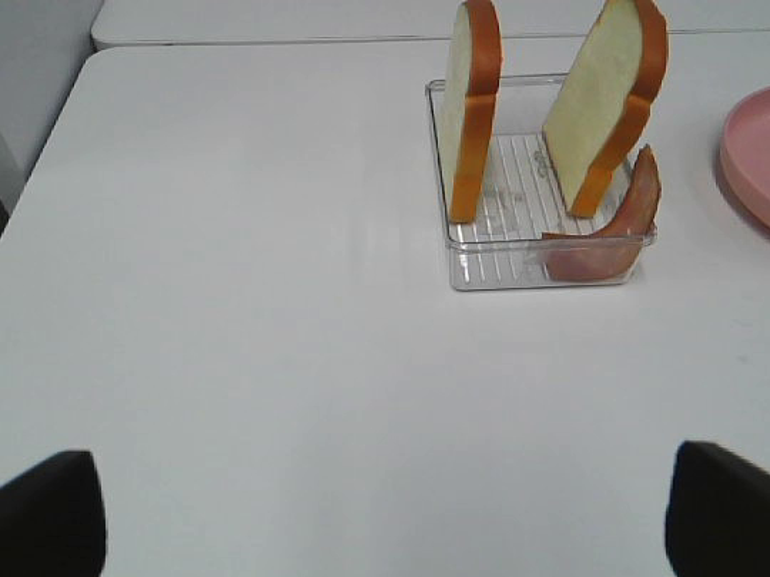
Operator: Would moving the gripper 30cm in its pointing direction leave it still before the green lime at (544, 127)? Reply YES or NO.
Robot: Not in frame.
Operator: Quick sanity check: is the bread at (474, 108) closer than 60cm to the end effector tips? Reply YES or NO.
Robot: YES.
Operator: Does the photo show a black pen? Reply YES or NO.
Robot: NO.
